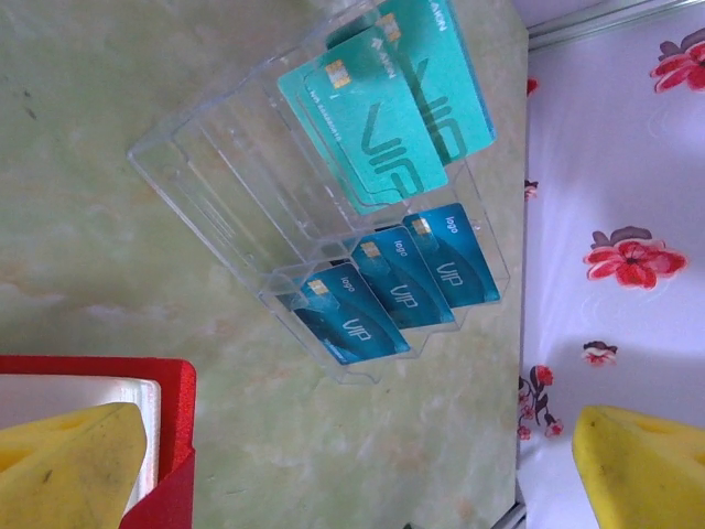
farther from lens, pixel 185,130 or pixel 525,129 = pixel 525,129
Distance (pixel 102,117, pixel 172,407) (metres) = 0.126
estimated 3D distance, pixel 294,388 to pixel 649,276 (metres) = 0.544
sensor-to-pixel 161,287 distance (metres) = 0.204
